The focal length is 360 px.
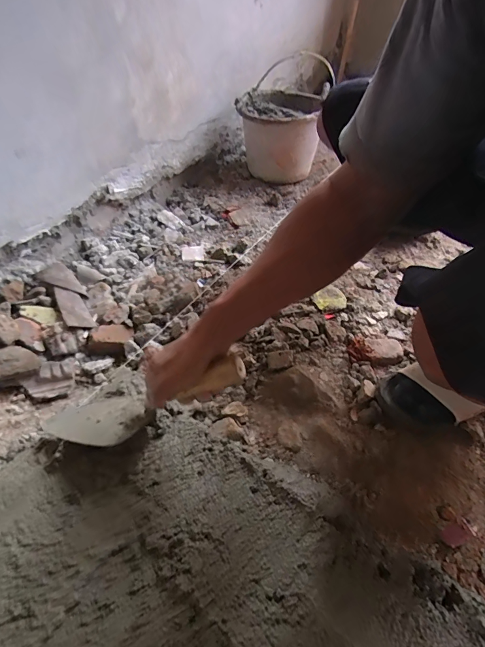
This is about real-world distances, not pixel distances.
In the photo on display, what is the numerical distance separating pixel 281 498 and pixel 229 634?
0.461 feet

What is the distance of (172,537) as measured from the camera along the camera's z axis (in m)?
0.418

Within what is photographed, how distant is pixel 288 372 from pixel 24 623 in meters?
0.439

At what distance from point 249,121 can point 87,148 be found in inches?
16.09

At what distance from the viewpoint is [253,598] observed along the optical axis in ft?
1.264

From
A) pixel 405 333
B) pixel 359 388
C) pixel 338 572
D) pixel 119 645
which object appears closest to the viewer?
pixel 119 645

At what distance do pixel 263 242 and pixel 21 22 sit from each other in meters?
0.553

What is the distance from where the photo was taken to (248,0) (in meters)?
0.949

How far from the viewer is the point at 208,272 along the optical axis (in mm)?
789

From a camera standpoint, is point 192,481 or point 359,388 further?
point 359,388

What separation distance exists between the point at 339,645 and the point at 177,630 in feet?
0.528

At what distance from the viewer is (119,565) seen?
1.332 feet

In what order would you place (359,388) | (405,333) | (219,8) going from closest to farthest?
1. (359,388)
2. (405,333)
3. (219,8)

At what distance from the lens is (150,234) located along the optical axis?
91.0 cm

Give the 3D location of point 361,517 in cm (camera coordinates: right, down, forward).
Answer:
(15.1, 24.8, 46.3)

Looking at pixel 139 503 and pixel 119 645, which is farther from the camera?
pixel 139 503

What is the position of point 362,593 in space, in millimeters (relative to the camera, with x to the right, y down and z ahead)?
(127, 287, 386)

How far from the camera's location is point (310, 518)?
17.02 inches

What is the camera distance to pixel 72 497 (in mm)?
458

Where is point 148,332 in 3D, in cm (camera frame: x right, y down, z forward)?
(-17.4, 1.6, 67.3)

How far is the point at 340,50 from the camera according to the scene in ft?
4.669

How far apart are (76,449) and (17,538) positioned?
0.357 ft

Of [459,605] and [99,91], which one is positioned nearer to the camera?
[459,605]
